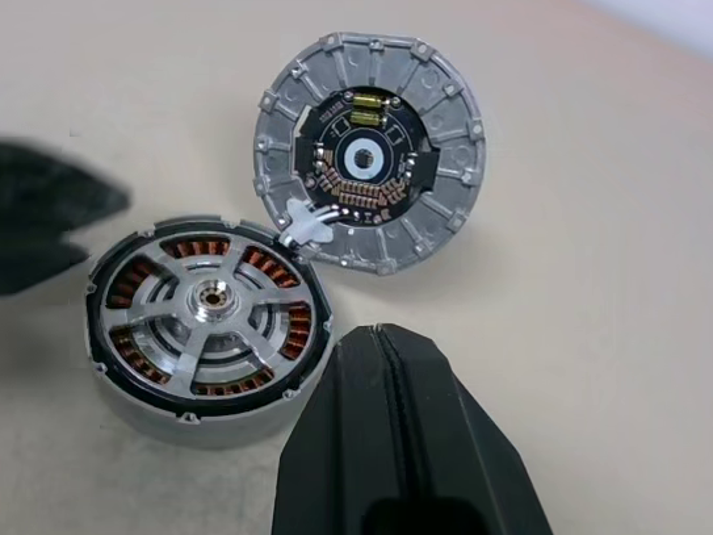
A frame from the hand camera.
The segment joining the motor housing and the spoked rotor has a length of 1.6 inches.
The physical width of the motor housing comes out to 3.5 inches.
The motor housing is at a depth of 6.8 inches.
The lid has a depth from the camera of 8.1 inches.
